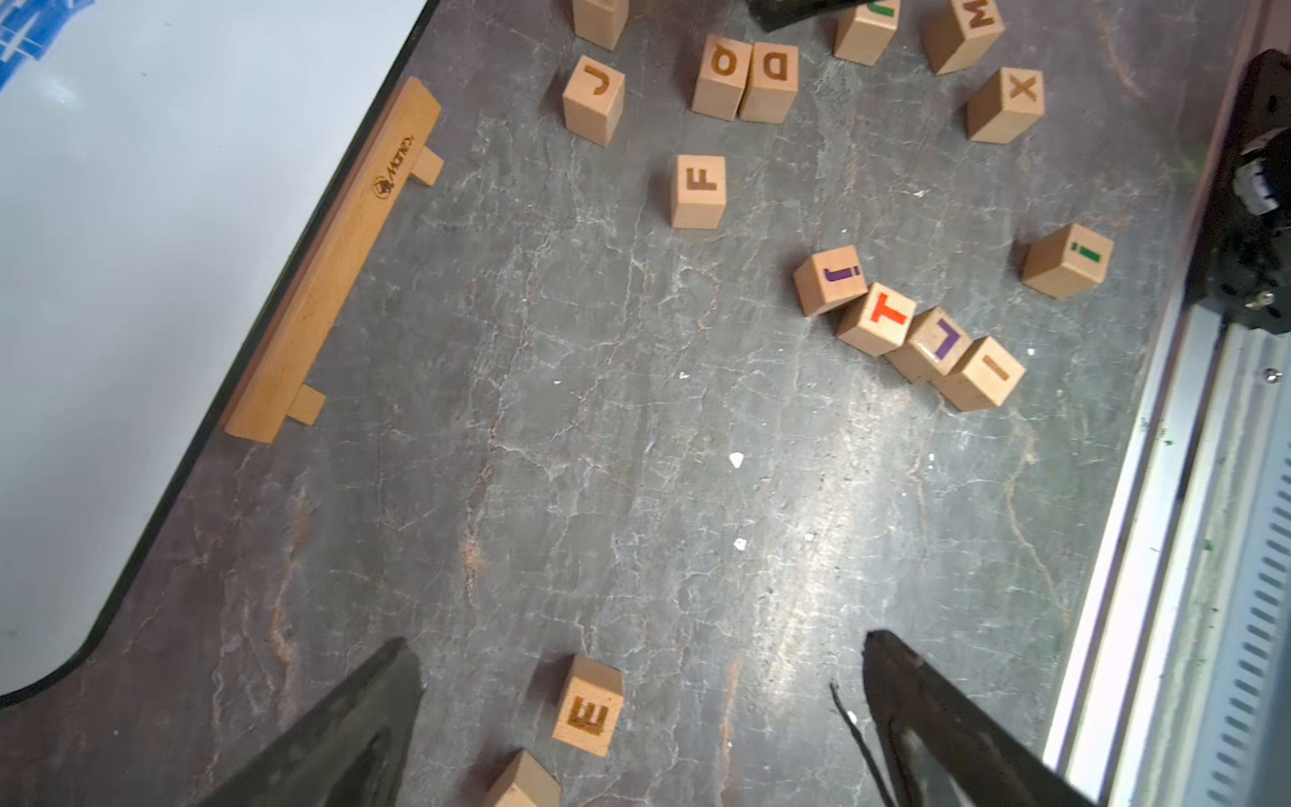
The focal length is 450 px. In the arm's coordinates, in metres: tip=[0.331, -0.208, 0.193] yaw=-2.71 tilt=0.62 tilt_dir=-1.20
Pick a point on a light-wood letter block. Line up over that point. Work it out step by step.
Light-wood letter block: pixel (594, 684)
Going straight down, the gripper lands at: (627, 535)
Offset right in the picture ≈ -0.018 m
Offset up in the picture ≈ -0.068 m
Picture right, in the arm's axes = (cos(yaw), sin(yaw)) = (cos(-2.71), sin(-2.71)) = (-0.908, -0.418)
Picture up, in the arm's axes = (-sin(yaw), cos(yaw)) = (0.418, -0.908)
Move = offset right × picture right + offset up × picture up = -0.018 × (-0.908, -0.418) + (-0.068) × (0.418, -0.908) = (-0.012, 0.069) m
Target = tip + move = (0.331, -0.208) + (-0.012, 0.069) = (0.319, -0.139) m
Distance to move = √((-0.012)² + 0.069²) = 0.070 m
Lined up before the move (within 0.02 m)? 0.070 ≥ 0.02, so no
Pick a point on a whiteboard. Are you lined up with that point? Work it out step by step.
Whiteboard: pixel (181, 116)
Going straight down, the gripper lands at: (627, 535)
Offset right in the picture ≈ -0.180 m
Offset up in the picture ≈ 0.168 m
Picture right, in the arm's axes = (cos(yaw), sin(yaw)) = (cos(-2.71), sin(-2.71)) = (-0.908, -0.418)
Picture up, in the arm's axes = (-sin(yaw), cos(yaw)) = (0.418, -0.908)
Move = offset right × picture right + offset up × picture up = -0.180 × (-0.908, -0.418) + 0.168 × (0.418, -0.908) = (0.234, -0.077) m
Target = tip + move = (0.331, -0.208) + (0.234, -0.077) = (0.565, -0.285) m
Distance to move = √(0.234² + (-0.077)²) = 0.246 m
Lined up (within 0.02 m)? 0.246 ≥ 0.02, so no
